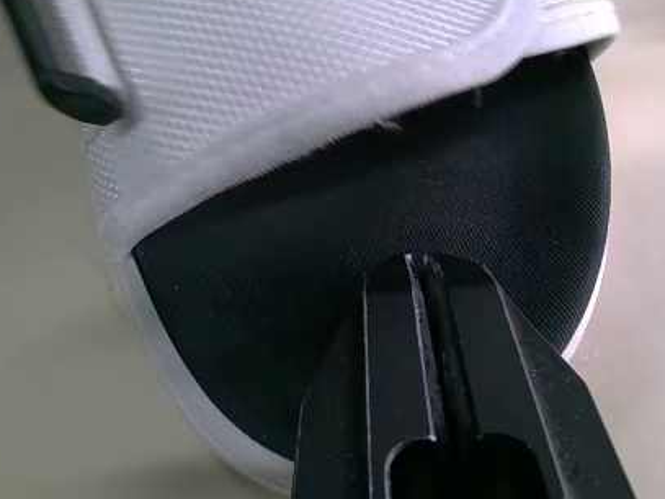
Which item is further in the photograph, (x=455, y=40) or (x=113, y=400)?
(x=113, y=400)

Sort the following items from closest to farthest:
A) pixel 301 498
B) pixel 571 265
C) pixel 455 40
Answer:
pixel 301 498, pixel 455 40, pixel 571 265

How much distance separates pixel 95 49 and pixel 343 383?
56mm

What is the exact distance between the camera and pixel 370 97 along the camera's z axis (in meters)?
0.081

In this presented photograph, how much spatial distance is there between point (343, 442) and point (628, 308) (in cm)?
8.1

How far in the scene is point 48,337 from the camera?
0.127 meters

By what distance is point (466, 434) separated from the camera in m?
0.062

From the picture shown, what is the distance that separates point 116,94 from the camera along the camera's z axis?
3.42 inches

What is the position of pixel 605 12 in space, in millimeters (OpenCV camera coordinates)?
(40, -35, 90)

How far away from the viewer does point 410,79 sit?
0.081m

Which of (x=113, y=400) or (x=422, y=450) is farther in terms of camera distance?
(x=113, y=400)

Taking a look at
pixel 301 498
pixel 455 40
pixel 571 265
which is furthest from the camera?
pixel 571 265

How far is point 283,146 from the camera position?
8.3 centimetres

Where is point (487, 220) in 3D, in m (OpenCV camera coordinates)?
(0.026, -0.005, 0.104)

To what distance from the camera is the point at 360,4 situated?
0.084 metres

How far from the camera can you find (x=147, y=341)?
0.102m

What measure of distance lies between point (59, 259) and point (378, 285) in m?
0.078

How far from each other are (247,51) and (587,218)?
0.200 ft

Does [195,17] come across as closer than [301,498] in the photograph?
No

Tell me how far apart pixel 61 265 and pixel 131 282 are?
36 millimetres

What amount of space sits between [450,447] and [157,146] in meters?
0.055

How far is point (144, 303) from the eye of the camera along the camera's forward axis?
10.3cm

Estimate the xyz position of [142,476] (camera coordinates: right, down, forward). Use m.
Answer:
(-0.034, 0.041, 0.116)
